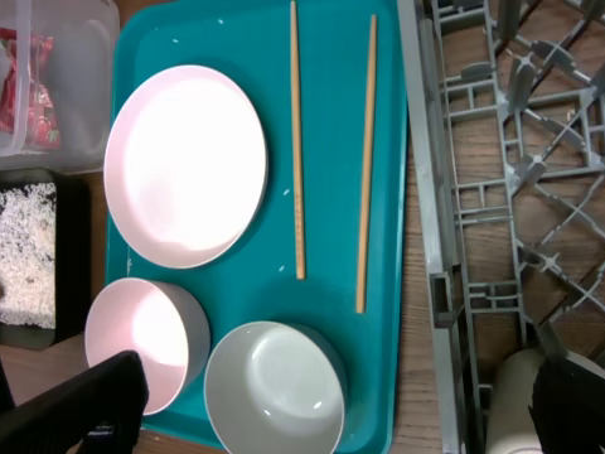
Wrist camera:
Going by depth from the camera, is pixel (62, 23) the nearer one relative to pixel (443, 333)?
No
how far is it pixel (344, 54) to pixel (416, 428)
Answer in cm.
About 30.5 cm
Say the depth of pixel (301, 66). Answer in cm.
About 35.3 cm
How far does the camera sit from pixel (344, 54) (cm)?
About 33.7 cm
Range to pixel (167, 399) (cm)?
About 36.6 cm
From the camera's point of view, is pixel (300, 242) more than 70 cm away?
No
